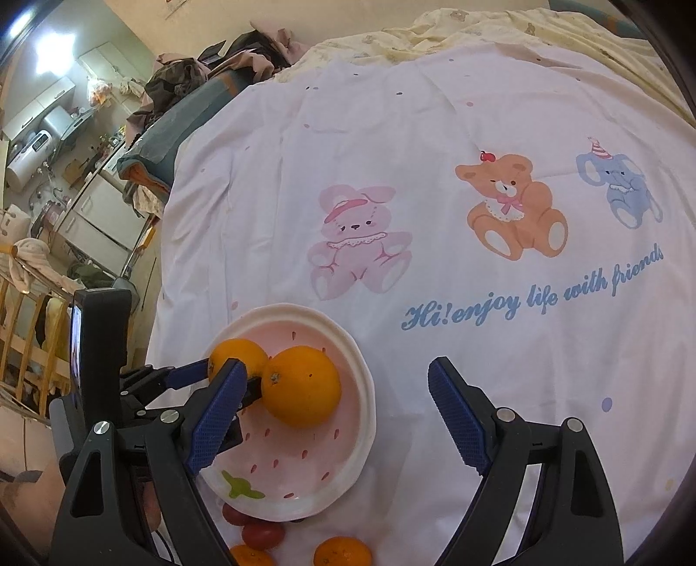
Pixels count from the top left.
**Which is further into the scene, the pink bunny seen at (358,243) or pixel (262,141)? Reply in plain English.**
In terms of distance to the camera, between the pink bunny seen at (358,243) and pixel (262,141) the larger belongs to pixel (262,141).

**Which is further into the scene, pixel (174,108) or the white sheet seen at (435,144)? Reply in plain English.**
In terms of distance to the camera, between pixel (174,108) and the white sheet seen at (435,144) the larger belongs to pixel (174,108).

**Which is further into the scene, pixel (287,285) or pixel (563,338)? Reply in plain English.**
In terms of distance to the camera, between pixel (287,285) and pixel (563,338) the larger belongs to pixel (287,285).

**Which is further into the scene, pixel (302,463) or pixel (497,168)? Reply in plain English.**
In terms of distance to the camera, between pixel (302,463) and pixel (497,168) the larger belongs to pixel (497,168).

**Let me check the distance from the white sheet seen at (435,144) to the pink bunny seen at (358,243). Use cm. Reply in plain English.**
The white sheet seen at (435,144) and the pink bunny seen at (358,243) are 16.8 centimeters apart.

**How much distance separates the camera from pixel (539,177) (cm)? Reply in plain English.**
Along the camera's viewing axis, pixel (539,177) is 20.2 centimeters out.

**what's the real distance pixel (287,285) to pixel (262,141)
Use cm. Reply in plain English.**
The distance of pixel (287,285) from pixel (262,141) is about 37.4 centimeters.

